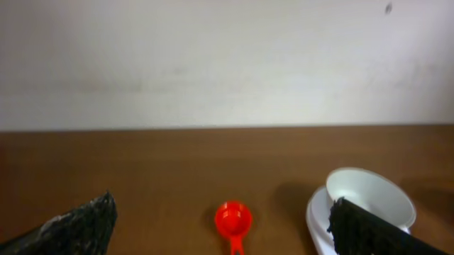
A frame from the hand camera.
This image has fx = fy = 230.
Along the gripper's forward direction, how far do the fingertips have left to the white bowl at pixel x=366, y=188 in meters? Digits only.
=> 0.238
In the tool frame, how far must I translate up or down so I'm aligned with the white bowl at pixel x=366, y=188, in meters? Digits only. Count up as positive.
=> -0.196
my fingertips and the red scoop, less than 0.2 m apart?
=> no
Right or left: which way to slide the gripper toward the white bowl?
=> right
